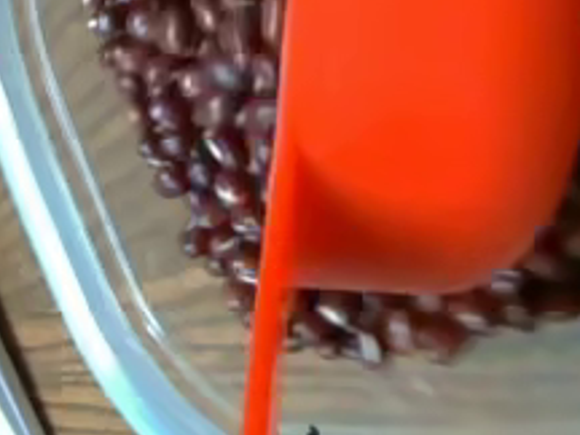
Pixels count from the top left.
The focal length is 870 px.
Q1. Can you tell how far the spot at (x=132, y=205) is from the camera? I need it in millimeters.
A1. 254 millimeters

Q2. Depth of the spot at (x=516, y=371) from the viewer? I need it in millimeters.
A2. 183 millimeters

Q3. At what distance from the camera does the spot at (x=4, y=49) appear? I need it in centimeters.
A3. 14.2 centimeters

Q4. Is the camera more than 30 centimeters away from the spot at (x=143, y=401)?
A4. nope

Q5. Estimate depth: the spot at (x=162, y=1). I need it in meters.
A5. 0.143 meters

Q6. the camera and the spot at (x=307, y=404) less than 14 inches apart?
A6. yep

